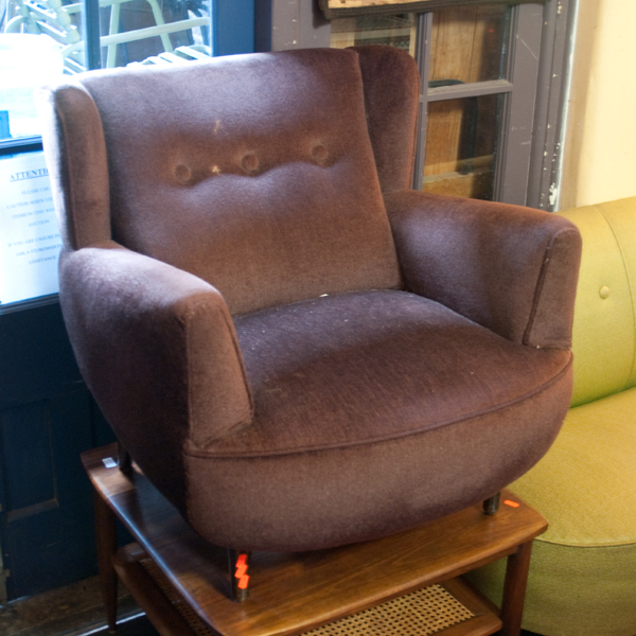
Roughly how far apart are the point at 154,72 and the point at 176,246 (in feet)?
0.95

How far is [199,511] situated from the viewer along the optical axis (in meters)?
0.92

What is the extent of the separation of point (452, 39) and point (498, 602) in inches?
48.1

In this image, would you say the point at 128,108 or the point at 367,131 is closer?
the point at 128,108

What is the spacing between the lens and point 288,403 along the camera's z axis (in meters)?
0.96

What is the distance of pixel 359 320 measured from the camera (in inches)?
46.2

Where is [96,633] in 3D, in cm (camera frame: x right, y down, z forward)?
(-42, 60, 147)

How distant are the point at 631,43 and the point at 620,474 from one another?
113 centimetres

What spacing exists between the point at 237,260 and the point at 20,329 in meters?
0.45

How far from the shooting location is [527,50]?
6.17ft

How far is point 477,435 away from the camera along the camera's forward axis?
1.00m

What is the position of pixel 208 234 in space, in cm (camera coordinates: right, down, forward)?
(-17, -13, 122)

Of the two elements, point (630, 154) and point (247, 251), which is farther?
point (630, 154)

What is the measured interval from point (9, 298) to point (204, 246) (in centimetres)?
43

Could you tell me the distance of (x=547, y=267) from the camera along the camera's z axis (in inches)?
43.9

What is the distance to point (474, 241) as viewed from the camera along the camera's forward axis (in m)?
1.23

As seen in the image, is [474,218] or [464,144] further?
[464,144]

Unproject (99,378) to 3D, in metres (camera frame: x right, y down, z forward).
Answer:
(-0.30, 0.08, 1.07)

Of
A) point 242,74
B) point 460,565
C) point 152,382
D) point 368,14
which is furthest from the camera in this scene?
point 368,14

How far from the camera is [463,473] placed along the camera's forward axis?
39.4 inches

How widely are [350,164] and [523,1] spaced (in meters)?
0.77

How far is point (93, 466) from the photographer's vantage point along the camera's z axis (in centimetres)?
131

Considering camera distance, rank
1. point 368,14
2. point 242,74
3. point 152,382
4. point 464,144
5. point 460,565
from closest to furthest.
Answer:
1. point 152,382
2. point 460,565
3. point 242,74
4. point 368,14
5. point 464,144
